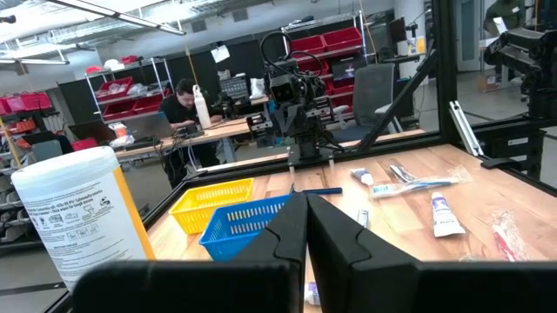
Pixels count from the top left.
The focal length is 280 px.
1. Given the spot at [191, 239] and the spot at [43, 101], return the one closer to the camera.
the spot at [191, 239]
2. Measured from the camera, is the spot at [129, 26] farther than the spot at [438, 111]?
yes
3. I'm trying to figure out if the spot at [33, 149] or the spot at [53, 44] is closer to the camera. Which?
the spot at [33, 149]
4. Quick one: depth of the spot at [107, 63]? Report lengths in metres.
4.48 m
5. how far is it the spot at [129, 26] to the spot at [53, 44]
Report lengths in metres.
1.13 m
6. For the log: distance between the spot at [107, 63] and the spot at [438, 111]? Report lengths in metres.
5.11 m
